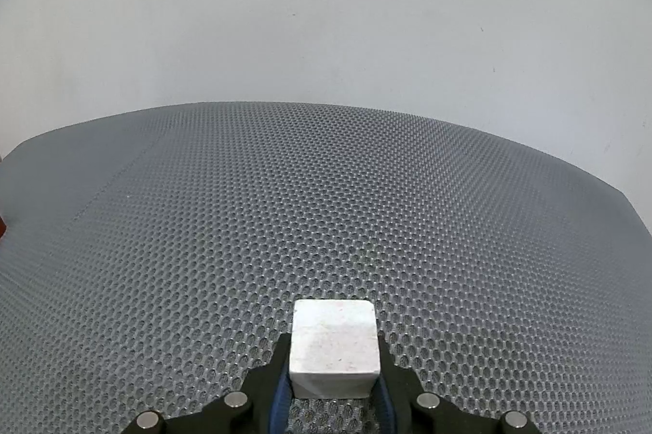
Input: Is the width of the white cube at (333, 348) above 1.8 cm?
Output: yes
